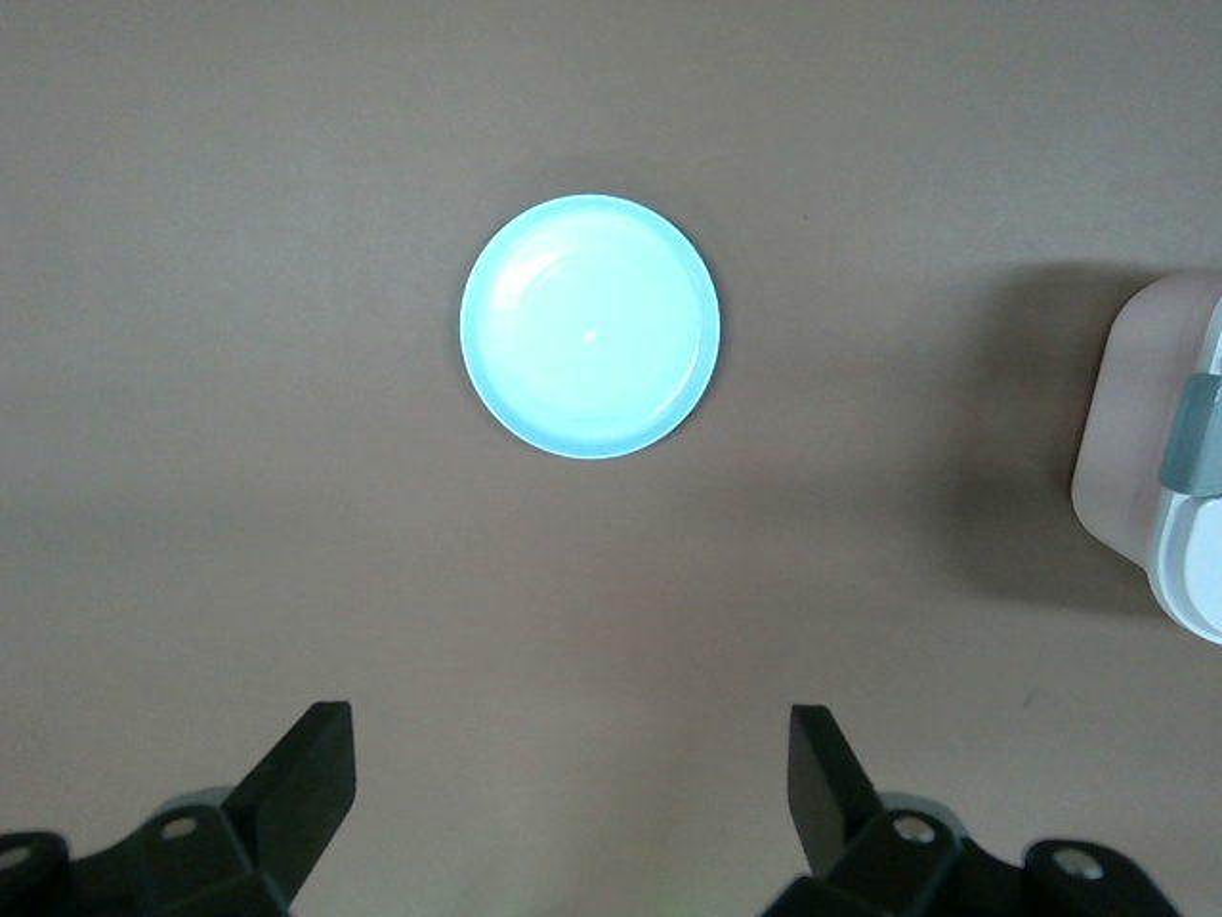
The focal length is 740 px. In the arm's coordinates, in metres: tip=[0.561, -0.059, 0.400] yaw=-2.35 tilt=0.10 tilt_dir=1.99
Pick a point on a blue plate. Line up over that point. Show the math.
Blue plate: at (592, 323)
Spot straight below the gripper: (622, 455)
Gap right in the image: about -0.020 m
Gap up in the image: about 0.096 m
Image right, in the arm's axes = (cos(yaw), sin(yaw)) = (cos(-2.35), sin(-2.35)) = (-0.703, -0.711)
Image up, in the arm's axes = (-sin(yaw), cos(yaw)) = (0.711, -0.703)
Move = gap right * image right + gap up * image up = -0.020 * (-0.703, -0.711) + 0.096 * (0.711, -0.703) = (0.082, -0.053) m
Goal = tip + move = (0.561, -0.059) + (0.082, -0.053) = (0.643, -0.112) m
Distance to move = sqrt(0.082^2 + (-0.053)^2) = 0.098 m
Lined up before moving (within 0.02 m)? 0.098 >= 0.02, so no
